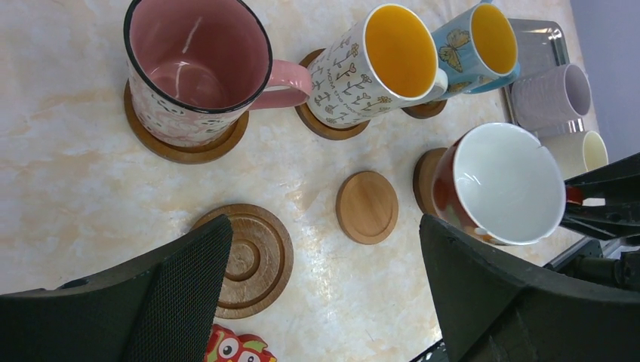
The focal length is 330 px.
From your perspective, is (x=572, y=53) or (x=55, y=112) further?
(x=572, y=53)

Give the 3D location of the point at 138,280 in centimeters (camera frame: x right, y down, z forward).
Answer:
(-4.4, 2.3, 7.6)

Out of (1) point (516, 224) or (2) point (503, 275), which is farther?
(1) point (516, 224)

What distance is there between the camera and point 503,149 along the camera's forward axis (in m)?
0.32

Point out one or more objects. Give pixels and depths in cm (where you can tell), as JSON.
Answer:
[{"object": "table", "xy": [75, 196], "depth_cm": 26.3}, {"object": "small owl", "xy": [235, 348]}, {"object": "grooved coaster", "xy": [252, 260], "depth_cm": 32.2}, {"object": "light coaster", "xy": [367, 206], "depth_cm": 39.8}, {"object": "patterned mug", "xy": [376, 64]}, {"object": "pink mug", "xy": [196, 69], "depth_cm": 30.2}]

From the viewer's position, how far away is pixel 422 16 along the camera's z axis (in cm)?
48.9

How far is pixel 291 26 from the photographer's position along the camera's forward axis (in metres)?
0.38

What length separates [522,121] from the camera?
579mm

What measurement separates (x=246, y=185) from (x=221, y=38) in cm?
14.2

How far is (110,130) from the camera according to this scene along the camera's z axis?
0.28m

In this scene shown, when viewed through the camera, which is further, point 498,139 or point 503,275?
point 498,139

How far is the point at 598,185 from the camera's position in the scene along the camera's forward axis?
0.952 feet

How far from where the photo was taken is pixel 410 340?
0.42 m

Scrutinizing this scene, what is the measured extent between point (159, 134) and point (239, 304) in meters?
0.17

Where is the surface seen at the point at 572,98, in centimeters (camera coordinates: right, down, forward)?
(41.6, -13.9, 54.3)

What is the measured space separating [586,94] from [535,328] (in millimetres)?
644

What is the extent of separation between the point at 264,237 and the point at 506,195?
0.25 metres

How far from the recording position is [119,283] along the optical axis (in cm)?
7.2
